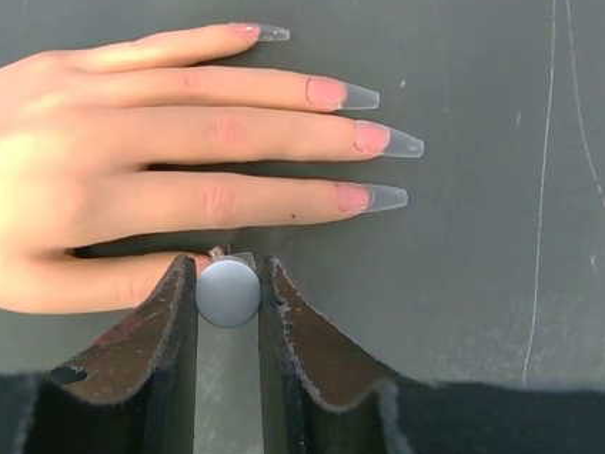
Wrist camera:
depth at the surface at column 13, row 2:
20.0 cm
the surface at column 167, row 7 depth from viewpoint:
19.3 cm
camera depth of the surface at column 210, row 251:
18.2 cm
the surface at column 360, row 274 observed depth:
18.0 cm
the surface at column 220, row 47 distance from the surface at column 210, row 251:
6.7 cm
d(the surface at column 257, row 186, the surface at column 167, row 7):
7.9 cm
